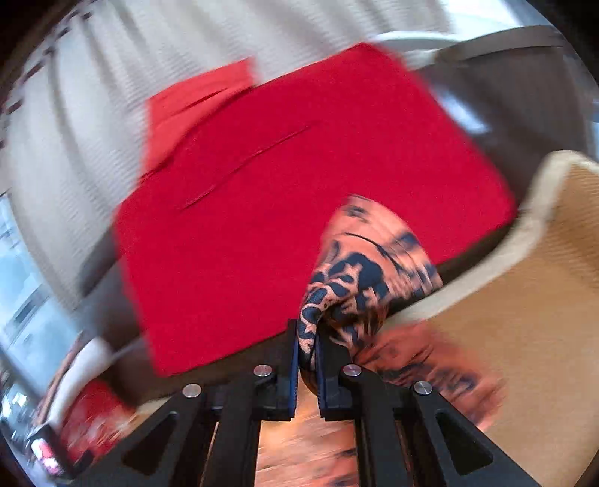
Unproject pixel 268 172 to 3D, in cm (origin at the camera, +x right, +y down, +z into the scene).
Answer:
(-5.2, -13.8, 33.6)

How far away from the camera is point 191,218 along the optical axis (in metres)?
0.383

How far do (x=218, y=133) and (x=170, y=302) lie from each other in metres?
0.342

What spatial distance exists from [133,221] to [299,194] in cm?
41.7

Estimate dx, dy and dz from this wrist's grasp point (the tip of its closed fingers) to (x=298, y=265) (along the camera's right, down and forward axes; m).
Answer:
(-0.006, -0.032, 0.206)

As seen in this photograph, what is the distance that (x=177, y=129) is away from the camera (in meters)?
0.407

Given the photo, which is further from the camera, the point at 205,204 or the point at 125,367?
the point at 125,367

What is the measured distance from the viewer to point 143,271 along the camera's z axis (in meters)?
0.438

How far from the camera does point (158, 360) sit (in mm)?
444

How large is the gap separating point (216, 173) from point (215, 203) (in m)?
0.053

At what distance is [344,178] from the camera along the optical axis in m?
0.317

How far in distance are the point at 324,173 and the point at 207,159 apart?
213 millimetres

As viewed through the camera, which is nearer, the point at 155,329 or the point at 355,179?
the point at 355,179

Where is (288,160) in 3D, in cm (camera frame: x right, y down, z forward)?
(-2.1, -15.3, 32.7)

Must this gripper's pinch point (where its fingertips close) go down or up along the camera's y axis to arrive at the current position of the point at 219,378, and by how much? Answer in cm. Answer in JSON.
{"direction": "down", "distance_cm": 20.8}

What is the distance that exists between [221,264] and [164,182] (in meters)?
0.229

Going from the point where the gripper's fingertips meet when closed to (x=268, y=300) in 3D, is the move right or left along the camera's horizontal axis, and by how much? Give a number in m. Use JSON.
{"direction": "left", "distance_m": 0.052}

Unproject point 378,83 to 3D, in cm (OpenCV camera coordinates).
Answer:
(14.3, -33.4, 32.4)

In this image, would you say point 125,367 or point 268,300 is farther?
point 125,367

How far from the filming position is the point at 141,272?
1.445ft

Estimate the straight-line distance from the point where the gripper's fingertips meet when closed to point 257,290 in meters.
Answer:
0.238

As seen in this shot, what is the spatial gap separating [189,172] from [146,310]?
1.063 feet

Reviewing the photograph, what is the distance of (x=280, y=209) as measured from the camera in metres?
0.335

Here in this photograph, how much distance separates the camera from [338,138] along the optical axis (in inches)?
12.52

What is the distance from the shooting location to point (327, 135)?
0.320 meters
